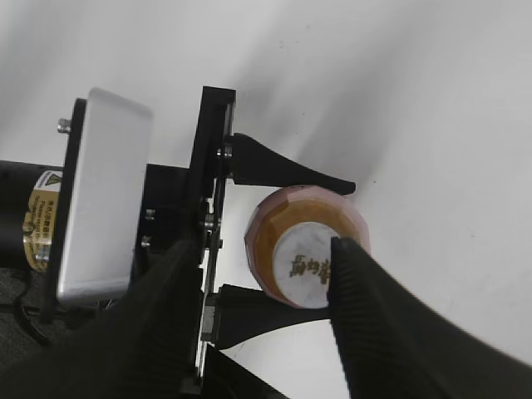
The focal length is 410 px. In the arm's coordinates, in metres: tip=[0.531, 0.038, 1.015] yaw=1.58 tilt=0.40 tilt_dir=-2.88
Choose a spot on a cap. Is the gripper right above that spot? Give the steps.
Cap: pixel (309, 268)
Where the gripper would land: (269, 252)
Error right in the image ≈ 0.015 m
Error up in the image ≈ -0.005 m
Image right, in the arm's axes = (cos(yaw), sin(yaw)) = (cos(1.58), sin(1.58)) = (-0.009, 1.000)
Image up, in the arm's axes = (-sin(yaw), cos(yaw)) = (-1.000, -0.009)
Move = error right × image right + error up × image up = 0.015 × (-0.009, 1.000) + (-0.005) × (-1.000, -0.009) = (0.005, 0.015) m
Goal = tip + move = (0.531, 0.038) + (0.005, 0.015) = (0.536, 0.053) m
Distance to move = √(0.005² + 0.015²) = 0.016 m
Lined up (within 0.02 m)? 0.016 < 0.02, so yes
